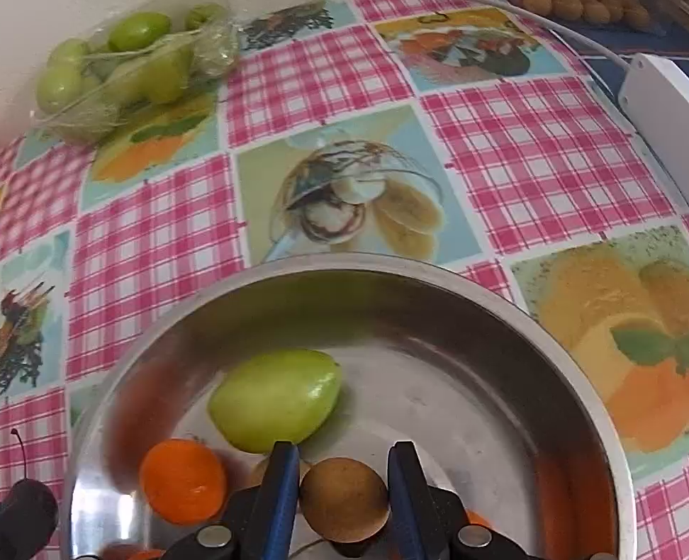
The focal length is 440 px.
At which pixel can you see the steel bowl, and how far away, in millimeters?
(578, 378), 139 millimeters

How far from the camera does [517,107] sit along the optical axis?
250mm

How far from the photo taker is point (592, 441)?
13.0 centimetres

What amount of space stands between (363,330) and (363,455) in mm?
54

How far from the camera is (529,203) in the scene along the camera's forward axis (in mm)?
216

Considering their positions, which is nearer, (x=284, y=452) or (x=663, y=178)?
(x=284, y=452)

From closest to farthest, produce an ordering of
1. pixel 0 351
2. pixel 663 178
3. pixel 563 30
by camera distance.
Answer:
pixel 663 178, pixel 0 351, pixel 563 30

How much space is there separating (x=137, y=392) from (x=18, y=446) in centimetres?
12.2

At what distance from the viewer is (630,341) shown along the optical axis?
17.2 cm

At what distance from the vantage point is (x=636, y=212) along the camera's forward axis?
0.204 m

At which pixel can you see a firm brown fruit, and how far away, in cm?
[345,501], 10.7 cm

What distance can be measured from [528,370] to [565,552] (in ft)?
0.249

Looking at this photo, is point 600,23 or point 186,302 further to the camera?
point 600,23

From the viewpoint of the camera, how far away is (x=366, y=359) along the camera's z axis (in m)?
0.189

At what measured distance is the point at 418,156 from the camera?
241 millimetres

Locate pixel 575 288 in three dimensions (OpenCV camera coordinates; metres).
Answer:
(0.111, 0.001, 0.189)

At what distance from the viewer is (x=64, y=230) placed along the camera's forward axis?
272 mm

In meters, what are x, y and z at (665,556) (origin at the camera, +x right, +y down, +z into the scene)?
(0.142, 0.113, 0.121)

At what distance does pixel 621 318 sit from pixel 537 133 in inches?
4.84
